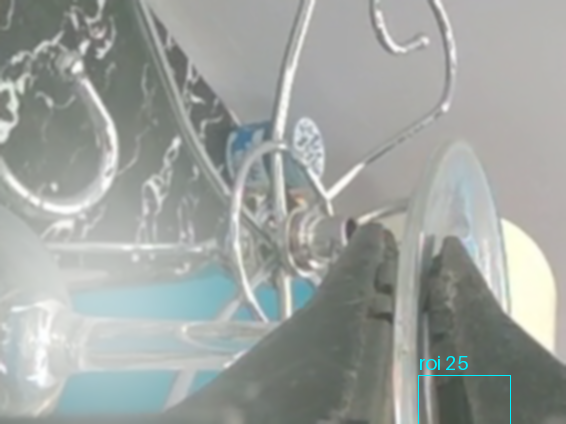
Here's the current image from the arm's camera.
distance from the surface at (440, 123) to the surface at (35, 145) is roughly 37.4 cm
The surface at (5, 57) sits 63.8 cm from the camera.
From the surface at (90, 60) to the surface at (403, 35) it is 25.6 cm.
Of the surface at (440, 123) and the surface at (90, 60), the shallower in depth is the surface at (90, 60).
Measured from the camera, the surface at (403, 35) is 79.0 cm away.
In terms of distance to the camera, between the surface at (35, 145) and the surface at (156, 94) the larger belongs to the surface at (156, 94).
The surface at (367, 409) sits 8.3 cm from the camera.
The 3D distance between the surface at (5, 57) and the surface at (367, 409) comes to 59.6 cm.
